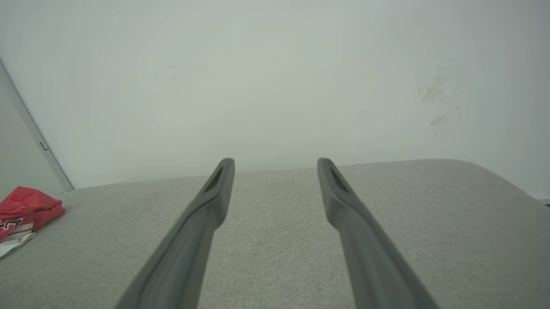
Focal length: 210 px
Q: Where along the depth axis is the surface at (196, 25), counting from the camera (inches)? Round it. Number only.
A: 22
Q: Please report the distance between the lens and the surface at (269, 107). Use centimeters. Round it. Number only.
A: 63
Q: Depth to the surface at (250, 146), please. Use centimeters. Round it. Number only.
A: 69
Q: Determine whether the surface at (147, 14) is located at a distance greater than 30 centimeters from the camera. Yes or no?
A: Yes.
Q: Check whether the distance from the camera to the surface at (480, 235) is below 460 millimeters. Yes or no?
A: Yes.
